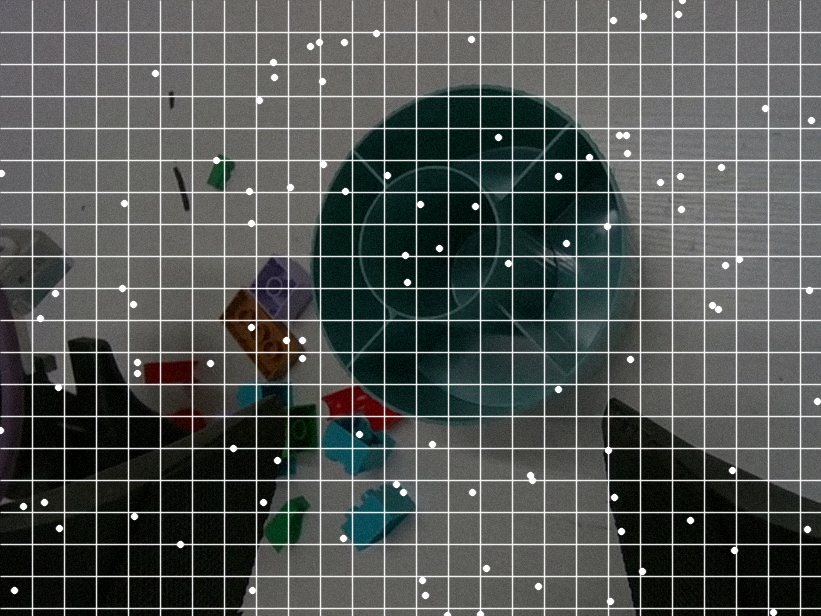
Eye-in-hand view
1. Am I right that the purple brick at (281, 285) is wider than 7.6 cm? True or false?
False.
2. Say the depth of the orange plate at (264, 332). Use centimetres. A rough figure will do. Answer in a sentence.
The estimated depth of the orange plate at (264, 332) from the camera is 39 cm.
